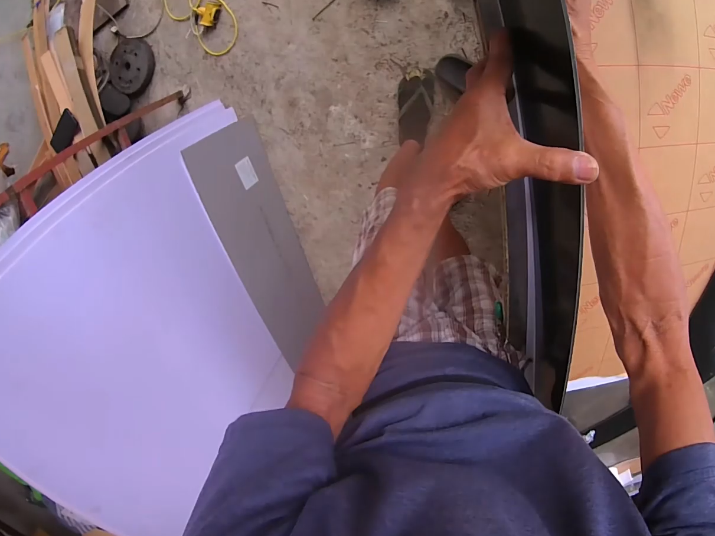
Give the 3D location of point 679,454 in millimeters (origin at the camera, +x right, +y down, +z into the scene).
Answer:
(217, 135, 148)

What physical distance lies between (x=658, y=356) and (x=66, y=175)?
1.404 m

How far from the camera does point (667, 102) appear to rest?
0.868 ft

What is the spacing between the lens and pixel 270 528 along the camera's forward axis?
17.9cm

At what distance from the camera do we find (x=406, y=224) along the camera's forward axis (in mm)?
274

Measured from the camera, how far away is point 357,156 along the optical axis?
1163mm

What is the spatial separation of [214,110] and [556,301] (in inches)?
43.69

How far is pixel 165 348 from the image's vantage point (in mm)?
882

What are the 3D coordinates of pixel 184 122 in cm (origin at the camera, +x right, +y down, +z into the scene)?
(-53.0, -42.7, 94.3)

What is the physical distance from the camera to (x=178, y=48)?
991 mm

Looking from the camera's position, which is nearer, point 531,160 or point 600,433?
point 531,160

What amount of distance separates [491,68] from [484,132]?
6.1 centimetres

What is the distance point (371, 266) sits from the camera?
11.65 inches

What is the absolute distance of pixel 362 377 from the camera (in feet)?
1.154

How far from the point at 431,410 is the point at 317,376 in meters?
0.119

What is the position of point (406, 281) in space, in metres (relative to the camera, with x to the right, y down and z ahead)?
(0.042, 0.012, 0.308)

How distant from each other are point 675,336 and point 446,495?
8.67 inches

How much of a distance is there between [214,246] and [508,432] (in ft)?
3.081

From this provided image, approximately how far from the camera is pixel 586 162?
192mm
